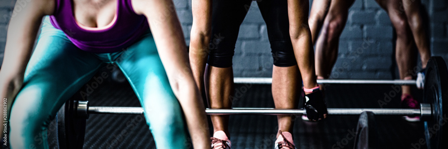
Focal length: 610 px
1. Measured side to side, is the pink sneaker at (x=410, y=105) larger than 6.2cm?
yep
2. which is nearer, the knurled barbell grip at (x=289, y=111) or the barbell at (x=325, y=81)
the knurled barbell grip
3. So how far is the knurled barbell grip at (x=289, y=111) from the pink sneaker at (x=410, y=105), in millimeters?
978mm
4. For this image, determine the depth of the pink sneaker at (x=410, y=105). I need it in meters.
3.016m
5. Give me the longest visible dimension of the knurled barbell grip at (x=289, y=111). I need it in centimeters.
131.9cm
